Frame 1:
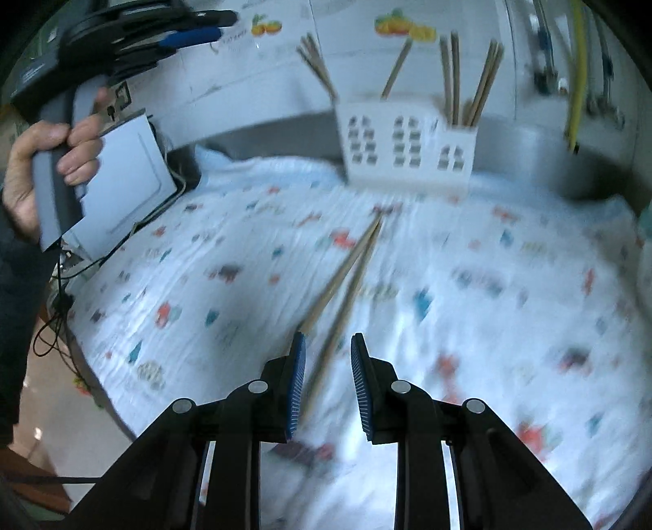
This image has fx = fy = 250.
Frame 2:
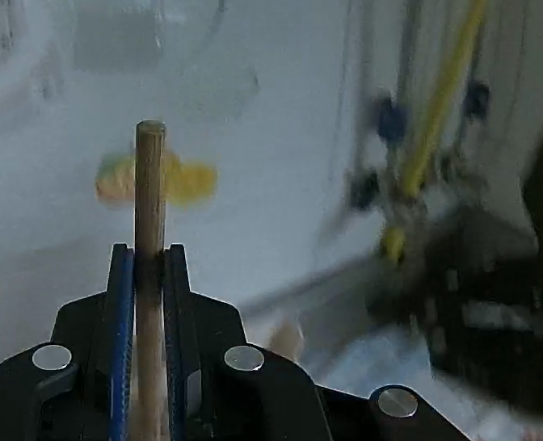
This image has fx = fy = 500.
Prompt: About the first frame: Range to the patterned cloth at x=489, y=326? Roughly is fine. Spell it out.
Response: Seventeen centimetres.

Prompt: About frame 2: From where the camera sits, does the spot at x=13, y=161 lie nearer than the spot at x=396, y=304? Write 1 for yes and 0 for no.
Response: 1

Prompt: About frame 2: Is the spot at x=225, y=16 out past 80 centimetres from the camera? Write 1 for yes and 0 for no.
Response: 0

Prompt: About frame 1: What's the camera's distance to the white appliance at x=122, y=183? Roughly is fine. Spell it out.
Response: Forty centimetres.

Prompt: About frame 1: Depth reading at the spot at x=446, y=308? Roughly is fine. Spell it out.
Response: Twenty centimetres.

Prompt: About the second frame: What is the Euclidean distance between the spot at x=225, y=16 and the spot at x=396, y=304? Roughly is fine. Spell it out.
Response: Forty-five centimetres.

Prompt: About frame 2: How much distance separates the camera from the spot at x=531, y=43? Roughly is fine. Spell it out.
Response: Fifty-six centimetres.

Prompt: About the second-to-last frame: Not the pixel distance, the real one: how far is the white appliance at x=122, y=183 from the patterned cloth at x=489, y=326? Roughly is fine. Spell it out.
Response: Sixty-eight centimetres.

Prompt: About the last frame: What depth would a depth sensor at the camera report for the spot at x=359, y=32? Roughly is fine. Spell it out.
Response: Forty-two centimetres.

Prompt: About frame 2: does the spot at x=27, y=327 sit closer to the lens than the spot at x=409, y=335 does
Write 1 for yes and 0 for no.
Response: 1

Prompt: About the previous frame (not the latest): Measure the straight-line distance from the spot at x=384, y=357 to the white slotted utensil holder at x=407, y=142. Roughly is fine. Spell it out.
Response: Twenty-six centimetres.

